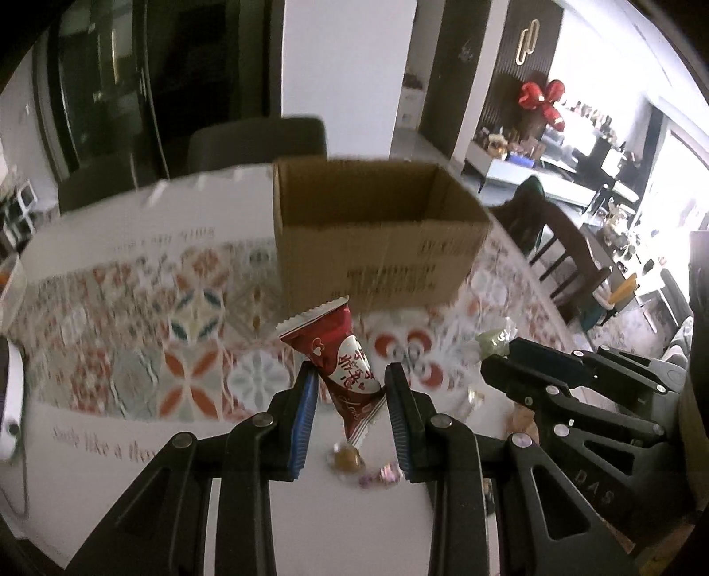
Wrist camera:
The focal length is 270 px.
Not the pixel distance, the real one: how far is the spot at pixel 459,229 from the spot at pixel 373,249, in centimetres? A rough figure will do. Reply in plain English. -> The real-world distance between the spot at pixel 459,229 and the spot at pixel 373,249 is approximately 9 centimetres.
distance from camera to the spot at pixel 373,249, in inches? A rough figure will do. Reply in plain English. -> Seen from the camera, the spot at pixel 373,249 lies at a depth of 10 inches.
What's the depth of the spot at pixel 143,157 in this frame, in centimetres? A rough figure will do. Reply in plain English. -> The camera is separated from the spot at pixel 143,157 by 107 centimetres.
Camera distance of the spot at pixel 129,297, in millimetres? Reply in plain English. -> The z-distance from the camera to the spot at pixel 129,297 is 328 millimetres.
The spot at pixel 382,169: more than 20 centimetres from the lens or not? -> yes
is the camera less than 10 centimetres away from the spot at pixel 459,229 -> no
